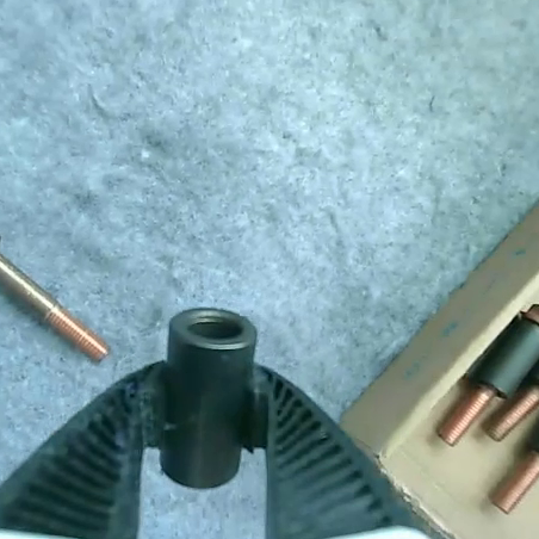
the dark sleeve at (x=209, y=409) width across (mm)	19
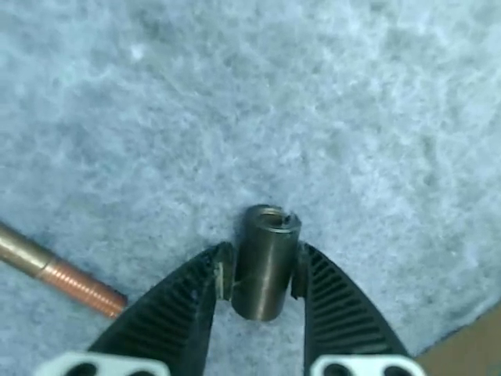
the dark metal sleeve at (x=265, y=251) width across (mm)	19
